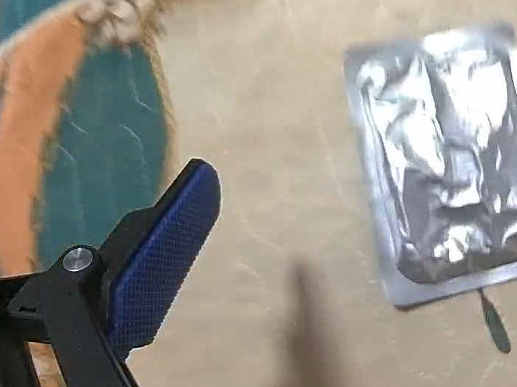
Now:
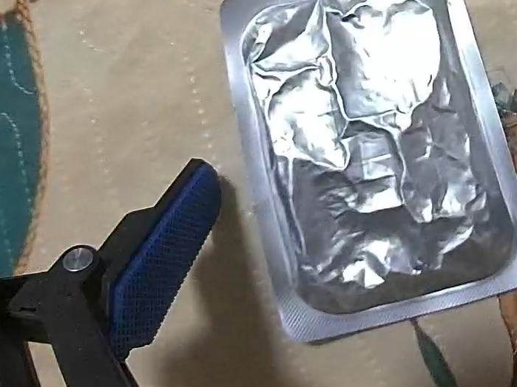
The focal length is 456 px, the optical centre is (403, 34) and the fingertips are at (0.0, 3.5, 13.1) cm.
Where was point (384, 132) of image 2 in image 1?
[469, 150]
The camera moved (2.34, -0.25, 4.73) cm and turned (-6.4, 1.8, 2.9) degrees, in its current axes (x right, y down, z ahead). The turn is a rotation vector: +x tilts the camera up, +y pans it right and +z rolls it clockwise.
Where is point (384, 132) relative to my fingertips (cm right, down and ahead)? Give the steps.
In image 1: (469, 150)
Lens distortion: small
Corrected for the turn = (469, 150) rotated by (6.4, -1.8, -2.9) degrees = (458, 94)
Disparity in x = 458 − 384 = 74 px
Pixels from centre = 458 − 403 = 55 px
Depth = (focal length × move right − pixels from centre × move ahead) / disparity = (456 × 2.34 − 55 × 4.73) / 74 = (1067.04 − 260.15) / 74 = 806.89 / 74 = 10.9 cm
Right of the camera = (x − centre x) × depth / focal length = (384 − 403) × 10.9 / 456 = -0.5 cm
Down from the camera = (y − centre y) × depth / focal length = (132 − 34) × 10.9 / 456 = 2.3 cm
From the fingertips = (right, down, depth) − fingertips = (-0.5, 2.3, 10.9) − (0.0, 3.5, 13.1) = (-0.5, -1.2, -2.2) cm
Would closing now pinch that exact spot? maybe
